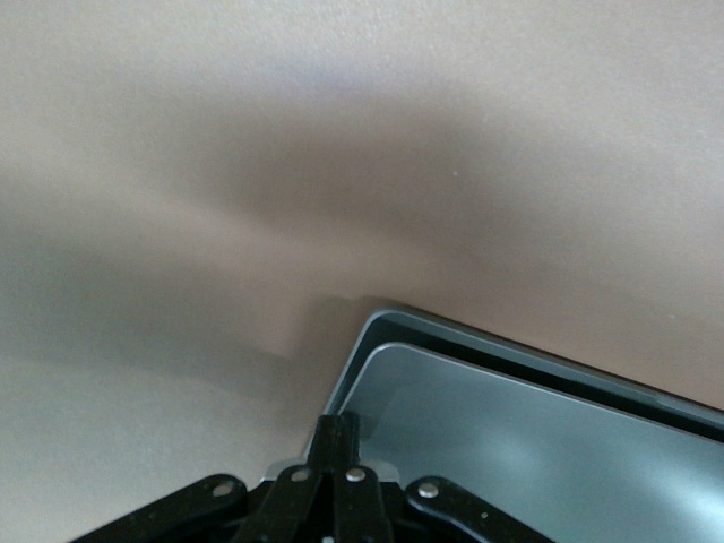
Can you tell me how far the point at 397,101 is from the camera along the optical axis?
13.2cm

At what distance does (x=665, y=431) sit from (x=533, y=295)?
0.090 m

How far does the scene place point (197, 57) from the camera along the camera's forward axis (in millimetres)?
125

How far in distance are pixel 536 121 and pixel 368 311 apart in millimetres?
86

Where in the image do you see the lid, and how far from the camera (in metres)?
[543, 451], 0.186 metres

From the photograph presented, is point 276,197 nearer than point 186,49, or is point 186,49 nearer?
point 186,49

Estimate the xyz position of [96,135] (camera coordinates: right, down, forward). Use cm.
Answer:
(-8.3, -4.3, 13.3)

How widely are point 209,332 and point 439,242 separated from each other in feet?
0.303

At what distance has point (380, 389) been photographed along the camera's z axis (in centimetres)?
17.0

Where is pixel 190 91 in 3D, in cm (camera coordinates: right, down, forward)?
(-5.2, -5.5, 12.9)

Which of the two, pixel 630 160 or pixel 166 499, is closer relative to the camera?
pixel 166 499

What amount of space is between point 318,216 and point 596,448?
0.506 ft

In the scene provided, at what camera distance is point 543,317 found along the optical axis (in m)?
0.169

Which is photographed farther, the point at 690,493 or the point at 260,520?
the point at 690,493

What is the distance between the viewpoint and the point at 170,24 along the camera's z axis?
0.121 m

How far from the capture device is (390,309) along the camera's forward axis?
163 mm

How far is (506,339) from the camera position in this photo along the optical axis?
0.568ft

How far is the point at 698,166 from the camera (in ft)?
0.475
